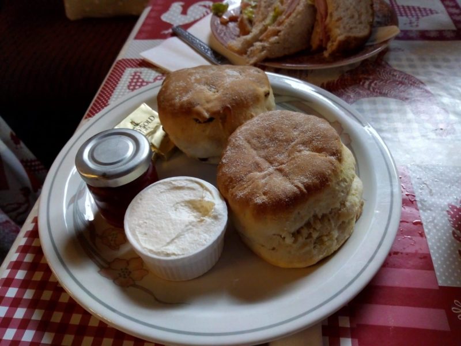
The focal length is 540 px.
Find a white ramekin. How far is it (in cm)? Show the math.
Pixel: (182, 262)
Opposite edges: (141, 257), (224, 232)
Apparent span = √((224 - 141)² + (257 - 232)²) = 87 px
Actual span ≈ 4.7 cm
Distance = focal length × actual span / apparent span = 540 × 4.7 / 87 = 29.2 cm
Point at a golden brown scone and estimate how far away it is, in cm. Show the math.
Pixel: (290, 187)
Opposite edges: (261, 114), (318, 259)
Apparent span = √((318 - 261)² + (259 - 114)²) = 156 px
Actual span ≈ 8.6 cm
Distance = focal length × actual span / apparent span = 540 × 8.6 / 156 = 29.8 cm
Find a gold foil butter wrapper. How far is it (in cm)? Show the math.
Pixel: (149, 130)
Opposite edges: (132, 112), (172, 154)
Apparent span = √((172 - 132)² + (154 - 112)²) = 58 px
Actual span ≈ 4.0 cm
Distance = focal length × actual span / apparent span = 540 × 4.0 / 58 = 37.2 cm
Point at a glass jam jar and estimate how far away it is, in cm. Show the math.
Pixel: (116, 170)
Opposite edges: (110, 223), (121, 128)
Apparent span = √((121 - 110)² + (223 - 128)²) = 96 px
Actual span ≈ 5.6 cm
Distance = focal length × actual span / apparent span = 540 × 5.6 / 96 = 31.5 cm
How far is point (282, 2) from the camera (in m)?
0.470
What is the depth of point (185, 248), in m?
0.293
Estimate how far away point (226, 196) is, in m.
0.307
